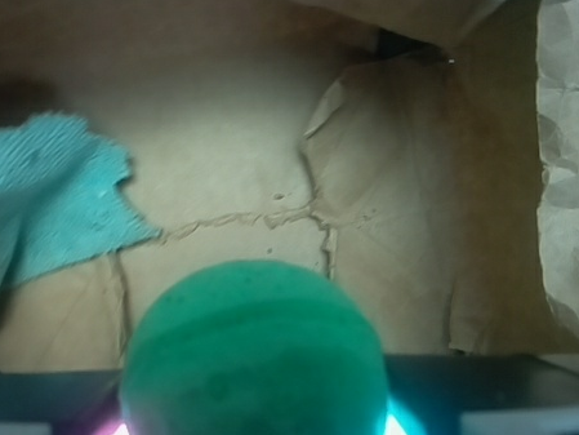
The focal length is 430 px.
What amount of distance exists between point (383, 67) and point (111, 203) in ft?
0.48

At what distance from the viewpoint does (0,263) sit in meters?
0.17

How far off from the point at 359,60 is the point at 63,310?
0.615 ft

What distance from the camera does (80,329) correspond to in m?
0.19

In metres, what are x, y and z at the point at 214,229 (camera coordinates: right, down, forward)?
(-0.036, 0.005, 0.206)

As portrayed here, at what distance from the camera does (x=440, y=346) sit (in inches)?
8.45

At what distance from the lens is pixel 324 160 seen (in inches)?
8.39

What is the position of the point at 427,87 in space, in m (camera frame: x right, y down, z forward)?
(0.066, -0.062, 0.214)

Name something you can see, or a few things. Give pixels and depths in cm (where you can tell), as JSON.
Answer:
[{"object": "paper bag", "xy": [412, 256], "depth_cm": 22.0}, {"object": "ball", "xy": [250, 403]}, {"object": "teal cloth", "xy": [0, 234], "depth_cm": 16.2}]

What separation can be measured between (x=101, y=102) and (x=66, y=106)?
0.054 ft

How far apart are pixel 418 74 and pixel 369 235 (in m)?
0.08

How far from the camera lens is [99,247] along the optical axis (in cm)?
19.0

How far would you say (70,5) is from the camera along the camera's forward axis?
0.489 ft

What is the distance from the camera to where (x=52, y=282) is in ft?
0.61

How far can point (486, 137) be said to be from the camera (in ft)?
0.64
